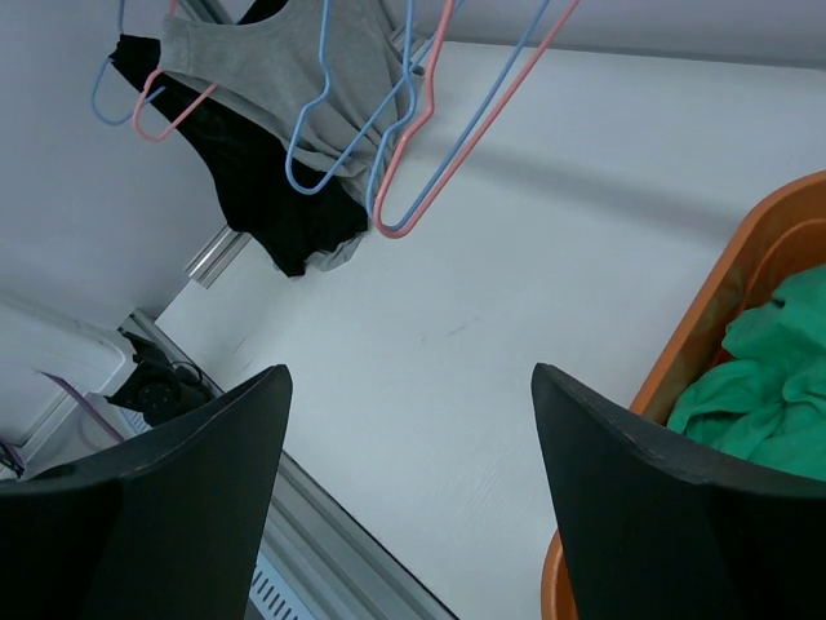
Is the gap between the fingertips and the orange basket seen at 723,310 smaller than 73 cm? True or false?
true

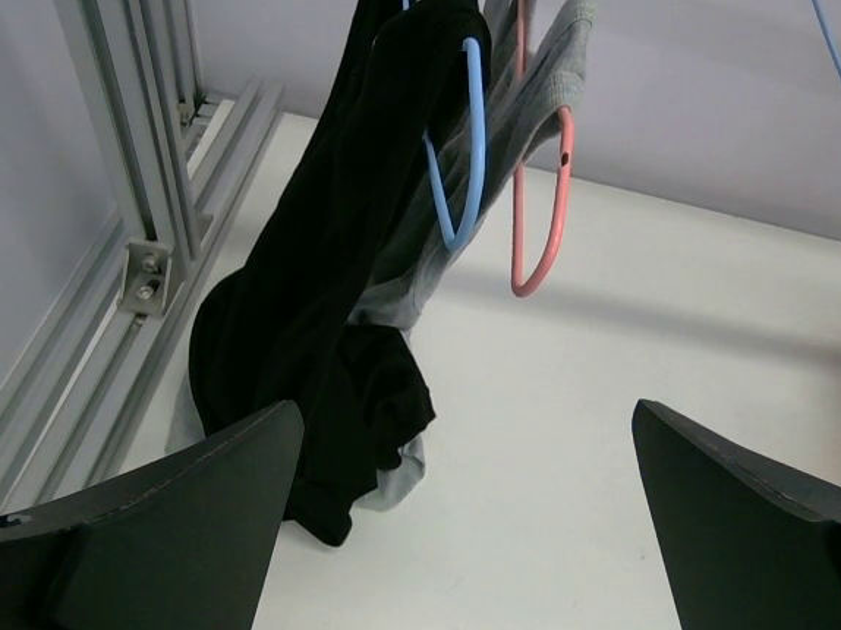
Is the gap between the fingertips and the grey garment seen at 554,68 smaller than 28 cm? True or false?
true

